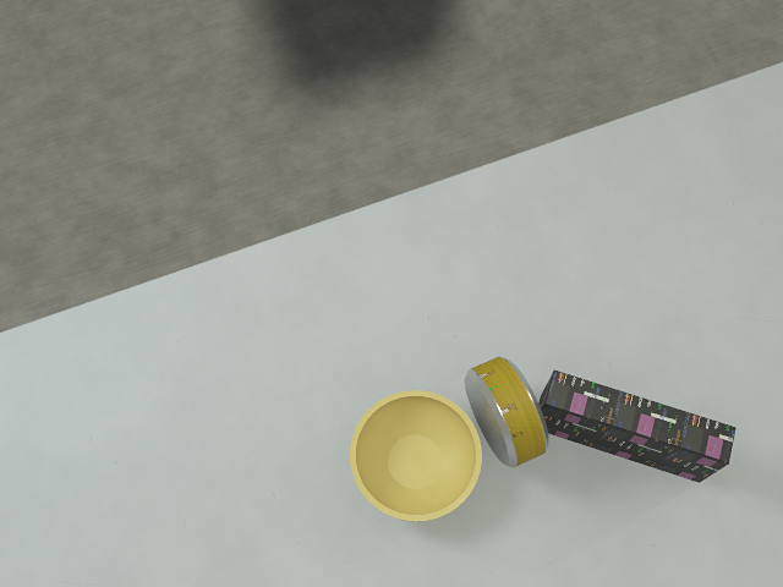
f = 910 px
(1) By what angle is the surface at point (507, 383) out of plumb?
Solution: 74°
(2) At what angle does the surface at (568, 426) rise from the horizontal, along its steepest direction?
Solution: 90°
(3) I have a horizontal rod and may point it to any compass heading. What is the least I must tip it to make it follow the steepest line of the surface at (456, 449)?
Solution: 36°
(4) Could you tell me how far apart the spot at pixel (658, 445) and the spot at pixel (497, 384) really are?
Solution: 5 in
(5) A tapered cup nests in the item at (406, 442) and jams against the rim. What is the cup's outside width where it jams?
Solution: 4 in
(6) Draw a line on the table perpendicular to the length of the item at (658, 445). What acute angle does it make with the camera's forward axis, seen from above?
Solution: 19°
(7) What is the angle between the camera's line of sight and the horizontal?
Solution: 67°
